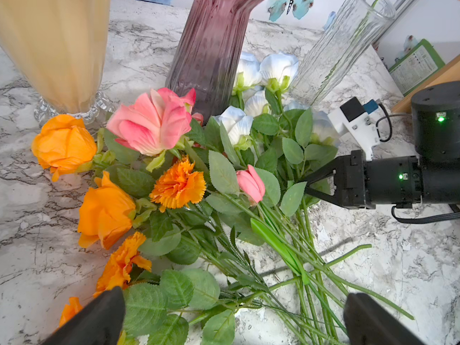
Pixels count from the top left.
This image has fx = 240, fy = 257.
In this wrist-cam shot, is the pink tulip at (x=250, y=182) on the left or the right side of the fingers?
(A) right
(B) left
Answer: (A) right
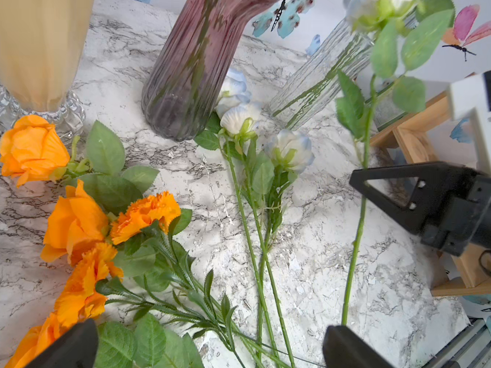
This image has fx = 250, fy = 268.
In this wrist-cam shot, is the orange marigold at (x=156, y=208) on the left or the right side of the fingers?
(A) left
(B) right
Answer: (A) left
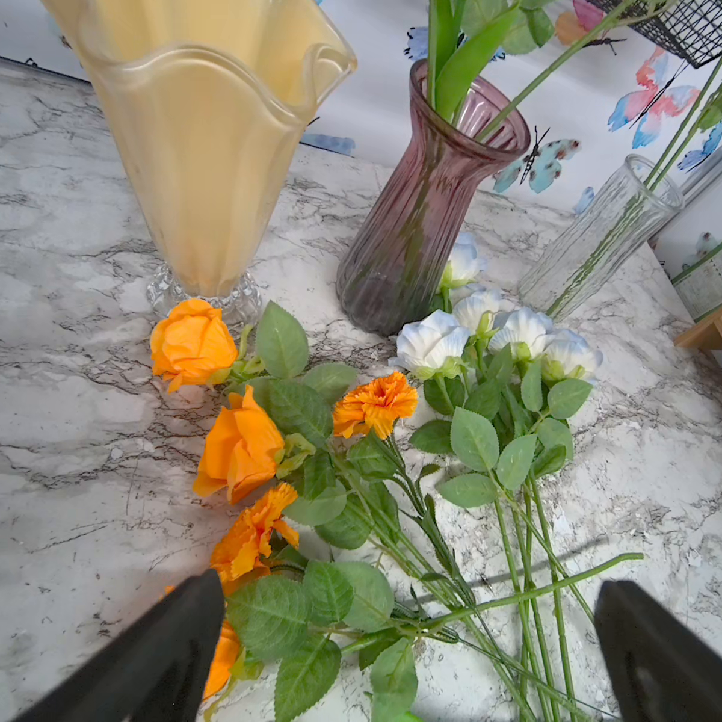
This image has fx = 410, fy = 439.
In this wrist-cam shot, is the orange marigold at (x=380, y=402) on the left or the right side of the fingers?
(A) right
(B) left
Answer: (B) left
